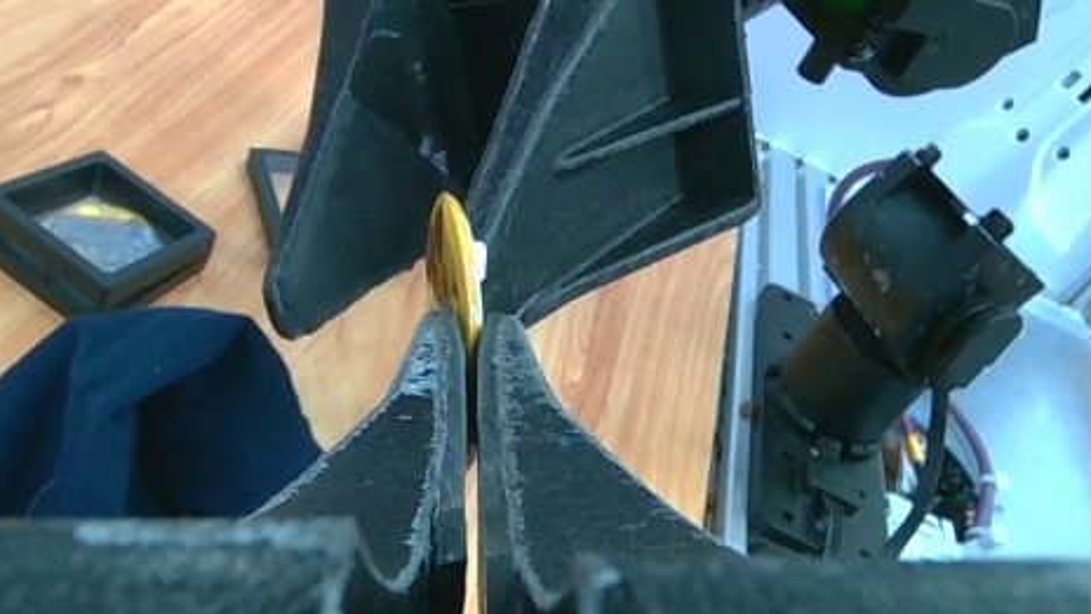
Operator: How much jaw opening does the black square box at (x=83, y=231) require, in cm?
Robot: Around 7.4 cm
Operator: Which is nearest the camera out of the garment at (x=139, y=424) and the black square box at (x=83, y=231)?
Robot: The garment
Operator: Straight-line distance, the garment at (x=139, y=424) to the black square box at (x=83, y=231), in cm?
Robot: Around 17.4 cm
